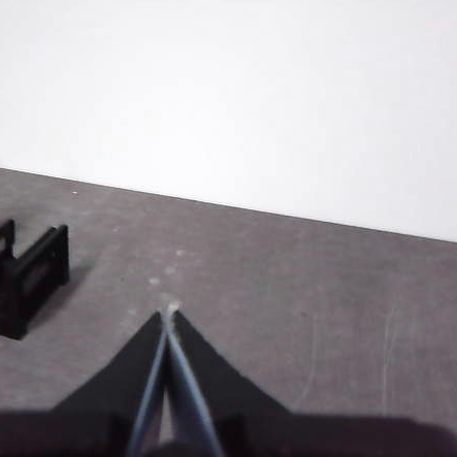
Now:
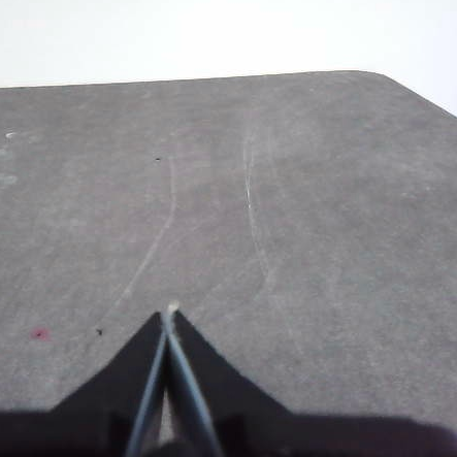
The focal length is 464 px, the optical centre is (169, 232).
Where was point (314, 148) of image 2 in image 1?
out of view
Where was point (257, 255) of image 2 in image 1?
out of view
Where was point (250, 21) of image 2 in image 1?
[416, 188]
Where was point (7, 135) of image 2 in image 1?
[178, 253]
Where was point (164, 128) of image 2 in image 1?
[312, 279]
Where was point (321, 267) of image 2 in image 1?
out of view
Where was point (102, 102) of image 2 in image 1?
[259, 234]
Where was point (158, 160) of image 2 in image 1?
[303, 316]
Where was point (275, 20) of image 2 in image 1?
[442, 192]
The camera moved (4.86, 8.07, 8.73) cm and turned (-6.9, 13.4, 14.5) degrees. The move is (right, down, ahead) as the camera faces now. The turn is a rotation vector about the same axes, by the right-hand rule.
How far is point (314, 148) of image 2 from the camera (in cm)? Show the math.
In image 1: out of view, so can't triangulate
Depth ≈ 50.4 cm
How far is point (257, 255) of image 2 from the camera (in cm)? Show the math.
In image 1: out of view, so can't triangulate
Depth ≈ 34.8 cm
